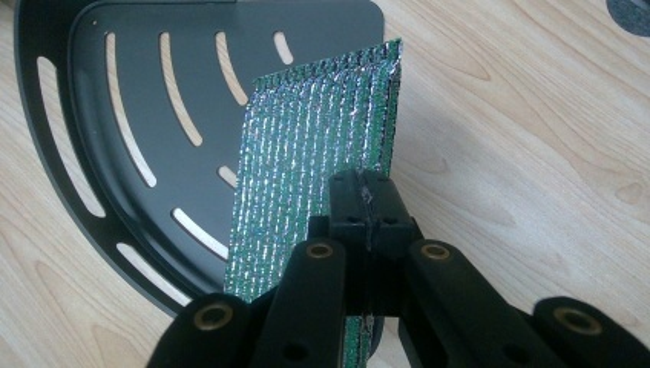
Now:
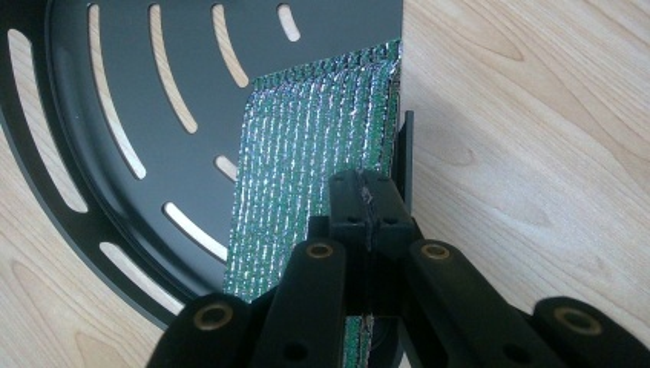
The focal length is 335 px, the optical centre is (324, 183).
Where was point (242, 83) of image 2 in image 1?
[242, 101]
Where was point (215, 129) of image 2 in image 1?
[218, 142]
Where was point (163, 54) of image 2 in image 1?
[171, 76]
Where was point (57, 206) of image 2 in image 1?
[80, 211]
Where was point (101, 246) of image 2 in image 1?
[118, 246]
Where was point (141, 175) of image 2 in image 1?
[152, 184]
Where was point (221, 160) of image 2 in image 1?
[223, 170]
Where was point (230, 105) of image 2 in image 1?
[231, 121]
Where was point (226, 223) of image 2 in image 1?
[227, 225]
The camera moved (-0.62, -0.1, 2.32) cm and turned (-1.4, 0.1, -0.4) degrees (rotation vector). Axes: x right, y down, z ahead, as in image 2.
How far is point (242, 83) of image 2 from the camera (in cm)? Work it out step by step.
In image 1: (242, 101)
Lens distortion: small
Without the rotation = (242, 101) rotated by (1.4, -0.1, 0.4) degrees = (241, 92)
Parallax in y = 92 - 83 = 9 px, too small to triangulate
Depth ≈ 19.5 cm
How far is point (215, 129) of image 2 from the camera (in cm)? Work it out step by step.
In image 1: (218, 142)
Lens distortion: small
Without the rotation = (218, 142) rotated by (1.4, -0.1, 0.4) degrees = (217, 133)
Parallax in y = 133 - 129 = 4 px, too small to triangulate
Depth ≈ 19.4 cm
